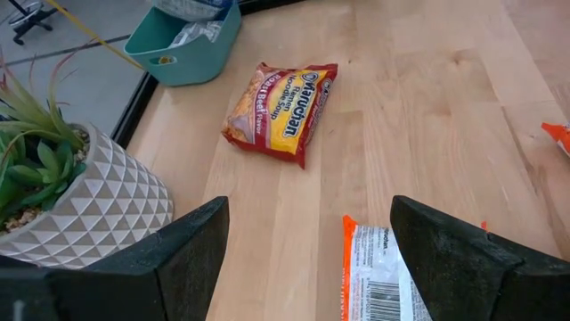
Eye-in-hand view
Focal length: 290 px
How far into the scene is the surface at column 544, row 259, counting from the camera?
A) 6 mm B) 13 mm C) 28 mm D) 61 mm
D

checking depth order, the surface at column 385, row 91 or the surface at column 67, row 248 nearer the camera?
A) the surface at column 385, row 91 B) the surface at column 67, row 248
B

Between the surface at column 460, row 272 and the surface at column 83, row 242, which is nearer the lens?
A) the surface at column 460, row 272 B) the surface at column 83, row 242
A

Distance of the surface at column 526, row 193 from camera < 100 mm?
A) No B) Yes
A

